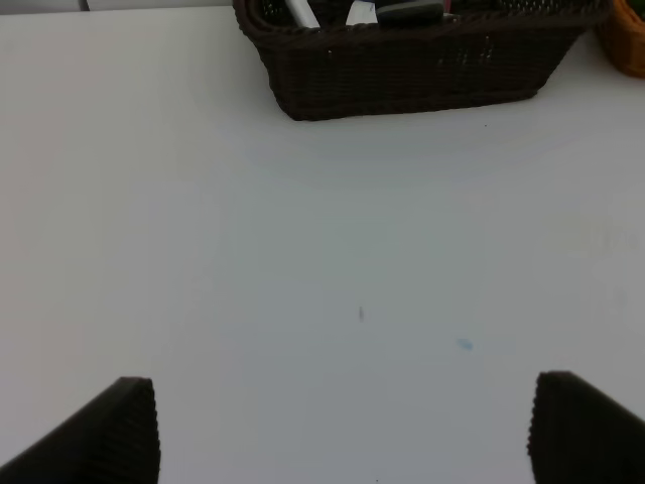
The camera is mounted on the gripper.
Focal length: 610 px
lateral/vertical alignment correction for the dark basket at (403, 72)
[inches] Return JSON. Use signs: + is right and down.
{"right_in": 2.2, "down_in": -0.6}
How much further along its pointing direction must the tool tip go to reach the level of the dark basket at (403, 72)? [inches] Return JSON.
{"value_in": 14.6}
